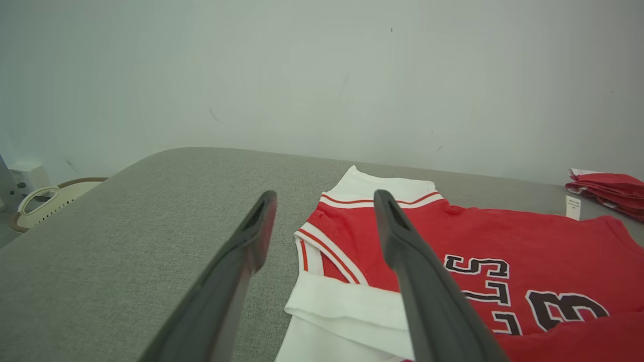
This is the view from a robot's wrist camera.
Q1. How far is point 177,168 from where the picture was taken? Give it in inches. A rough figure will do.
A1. approximately 15 inches

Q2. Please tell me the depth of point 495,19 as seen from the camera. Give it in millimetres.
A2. approximately 483 millimetres

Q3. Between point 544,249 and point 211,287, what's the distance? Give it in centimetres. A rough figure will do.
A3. approximately 34 centimetres

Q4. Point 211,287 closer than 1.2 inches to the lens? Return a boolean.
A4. false

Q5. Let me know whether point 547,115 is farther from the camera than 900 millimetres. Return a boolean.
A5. false

